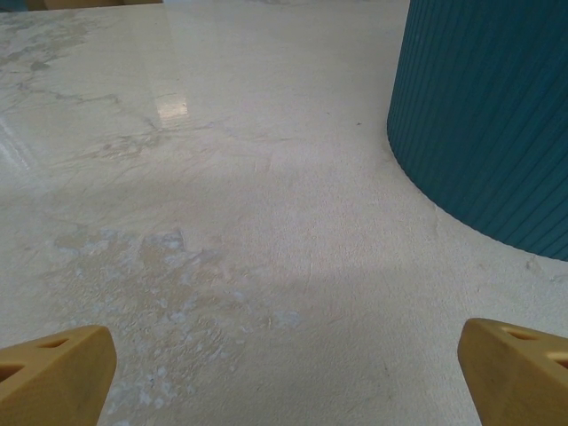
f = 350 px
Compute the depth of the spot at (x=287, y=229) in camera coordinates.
about 200 millimetres

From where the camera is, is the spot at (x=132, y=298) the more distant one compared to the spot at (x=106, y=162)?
no

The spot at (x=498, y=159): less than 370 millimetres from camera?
yes

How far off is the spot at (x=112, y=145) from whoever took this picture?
about 246 millimetres

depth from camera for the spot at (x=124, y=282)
about 179 millimetres

